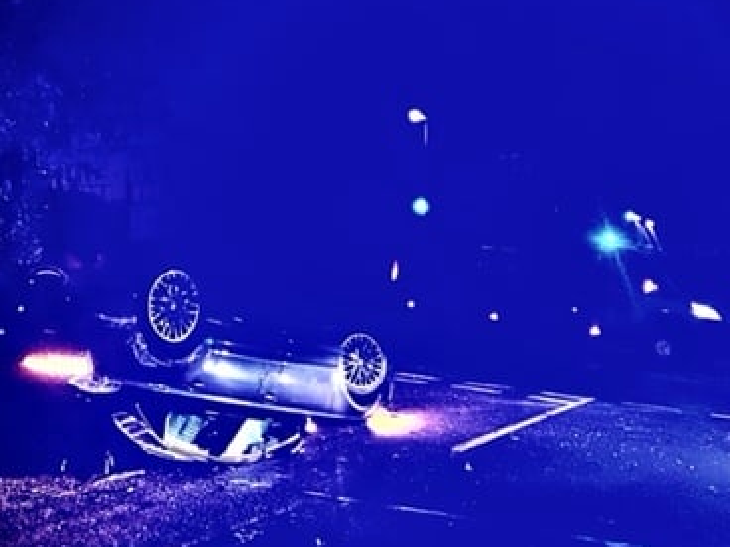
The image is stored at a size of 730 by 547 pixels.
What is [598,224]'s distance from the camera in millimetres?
21037

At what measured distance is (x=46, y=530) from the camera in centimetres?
613

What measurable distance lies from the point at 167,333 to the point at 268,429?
5.34 feet

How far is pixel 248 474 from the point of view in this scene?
8060 mm

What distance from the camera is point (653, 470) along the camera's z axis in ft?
31.0

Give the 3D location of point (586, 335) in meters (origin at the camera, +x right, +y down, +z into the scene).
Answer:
(5.10, 1.45, 21.08)

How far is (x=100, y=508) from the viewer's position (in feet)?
21.9

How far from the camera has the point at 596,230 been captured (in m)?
20.9

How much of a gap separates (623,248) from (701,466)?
1123 cm

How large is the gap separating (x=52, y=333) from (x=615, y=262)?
49.1ft

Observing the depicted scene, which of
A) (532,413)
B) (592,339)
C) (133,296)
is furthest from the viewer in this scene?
(592,339)

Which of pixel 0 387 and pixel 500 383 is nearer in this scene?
pixel 0 387

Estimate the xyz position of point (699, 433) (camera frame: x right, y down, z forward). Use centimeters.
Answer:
(430, 206, 1183)

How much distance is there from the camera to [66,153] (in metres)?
15.3

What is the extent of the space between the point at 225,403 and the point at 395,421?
3.37 metres

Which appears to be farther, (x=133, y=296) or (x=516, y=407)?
(x=516, y=407)

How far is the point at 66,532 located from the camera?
20.1ft

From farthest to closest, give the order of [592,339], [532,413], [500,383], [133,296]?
[592,339] > [500,383] > [532,413] > [133,296]

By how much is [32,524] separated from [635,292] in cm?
1638

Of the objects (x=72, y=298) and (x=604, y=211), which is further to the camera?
(x=604, y=211)

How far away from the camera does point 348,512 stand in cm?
711

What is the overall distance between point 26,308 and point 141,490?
2.24 m

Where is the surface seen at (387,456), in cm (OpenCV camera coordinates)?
(23, 185, 908)
